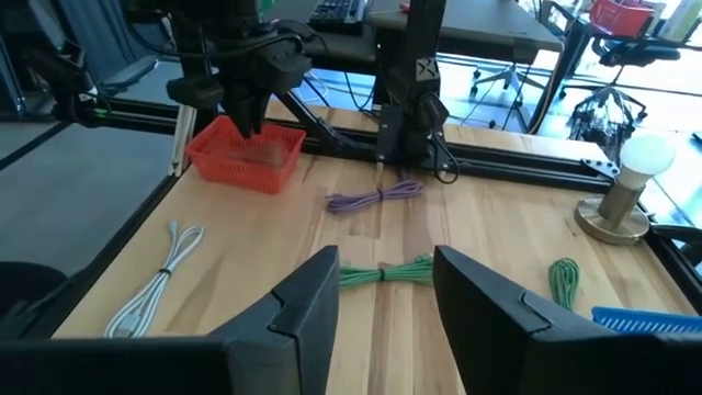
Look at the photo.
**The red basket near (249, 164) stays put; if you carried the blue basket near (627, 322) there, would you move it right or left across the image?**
left

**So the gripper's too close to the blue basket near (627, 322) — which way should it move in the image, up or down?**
up

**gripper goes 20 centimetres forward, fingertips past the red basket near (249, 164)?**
no

